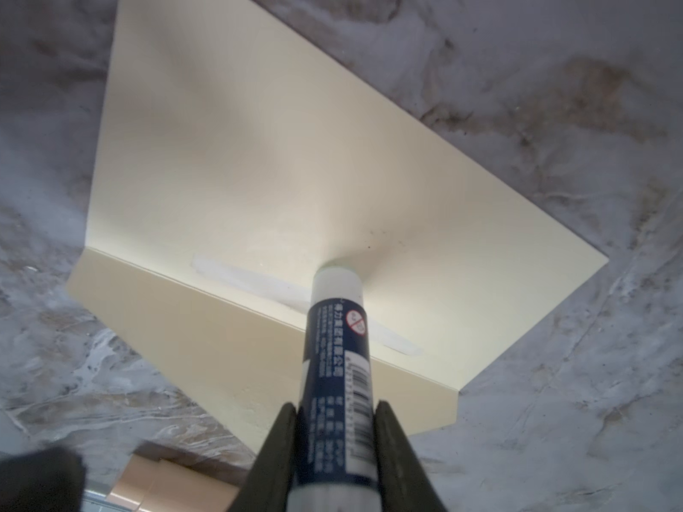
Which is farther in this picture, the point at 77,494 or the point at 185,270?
the point at 185,270

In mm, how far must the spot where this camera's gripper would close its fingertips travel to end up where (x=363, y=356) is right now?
21

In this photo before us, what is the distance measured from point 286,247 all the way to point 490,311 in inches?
4.50

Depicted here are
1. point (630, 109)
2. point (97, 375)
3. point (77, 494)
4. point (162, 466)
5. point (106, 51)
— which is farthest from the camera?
point (162, 466)

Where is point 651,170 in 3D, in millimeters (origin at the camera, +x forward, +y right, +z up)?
(124, 131, 34)

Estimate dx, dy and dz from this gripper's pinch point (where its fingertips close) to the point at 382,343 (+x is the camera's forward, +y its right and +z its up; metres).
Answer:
(0.070, 0.026, 0.003)

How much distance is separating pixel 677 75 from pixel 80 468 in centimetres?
21.4

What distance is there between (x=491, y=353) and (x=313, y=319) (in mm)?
124

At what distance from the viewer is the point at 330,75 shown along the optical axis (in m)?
0.098

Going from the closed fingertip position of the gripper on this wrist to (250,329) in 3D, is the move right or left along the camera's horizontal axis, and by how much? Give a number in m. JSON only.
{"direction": "left", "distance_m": 0.044}

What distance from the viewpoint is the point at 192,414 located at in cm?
18.7

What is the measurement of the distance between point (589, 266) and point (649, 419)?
176mm

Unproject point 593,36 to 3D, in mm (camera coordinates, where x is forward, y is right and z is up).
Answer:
(98, 85, 69)

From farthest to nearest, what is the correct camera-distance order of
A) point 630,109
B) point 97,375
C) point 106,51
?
point 97,375, point 630,109, point 106,51

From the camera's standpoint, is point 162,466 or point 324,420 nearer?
point 324,420

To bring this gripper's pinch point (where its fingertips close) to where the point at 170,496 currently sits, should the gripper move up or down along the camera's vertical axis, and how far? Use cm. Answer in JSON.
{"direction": "down", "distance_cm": 10.4}

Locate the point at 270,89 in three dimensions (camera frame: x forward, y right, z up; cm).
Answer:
(9.9, -2.5, 5.4)

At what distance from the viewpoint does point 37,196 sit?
0.111 meters

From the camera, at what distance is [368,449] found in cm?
7.7

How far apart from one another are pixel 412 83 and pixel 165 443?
0.256 meters

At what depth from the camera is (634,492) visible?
295 millimetres

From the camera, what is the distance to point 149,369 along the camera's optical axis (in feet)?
0.539

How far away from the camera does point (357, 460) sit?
0.230ft

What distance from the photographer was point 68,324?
0.144 m

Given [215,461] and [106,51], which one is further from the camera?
[215,461]

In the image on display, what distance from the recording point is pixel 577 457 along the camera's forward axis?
9.84 inches

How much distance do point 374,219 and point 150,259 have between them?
0.335 feet
